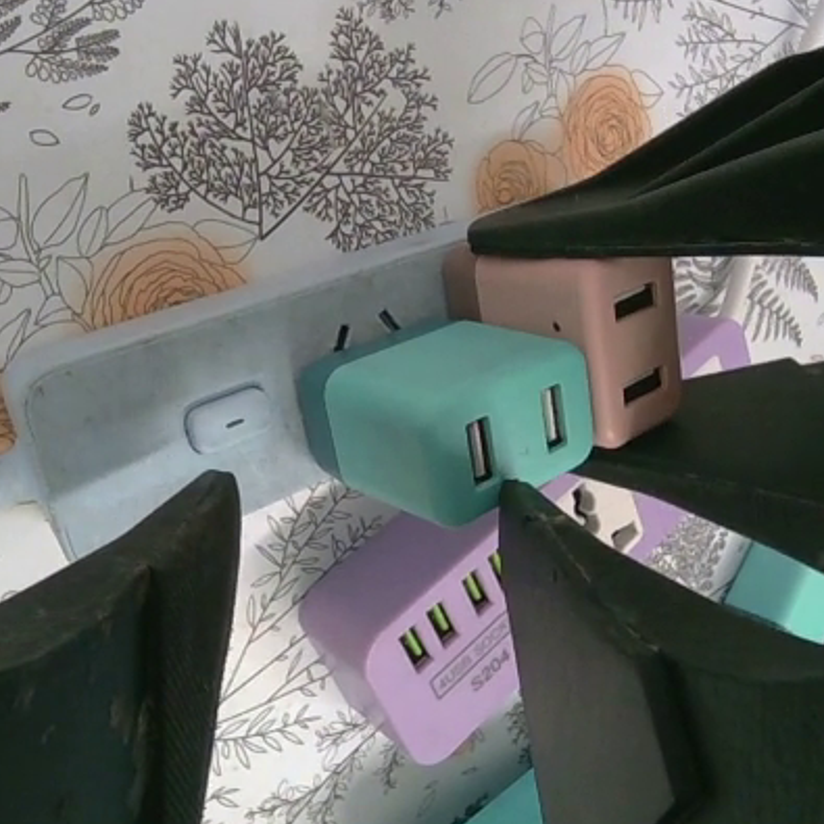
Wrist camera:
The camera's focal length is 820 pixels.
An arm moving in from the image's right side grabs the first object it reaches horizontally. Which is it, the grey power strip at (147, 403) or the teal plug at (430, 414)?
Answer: the teal plug
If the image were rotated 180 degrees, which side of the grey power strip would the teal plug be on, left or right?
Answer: left
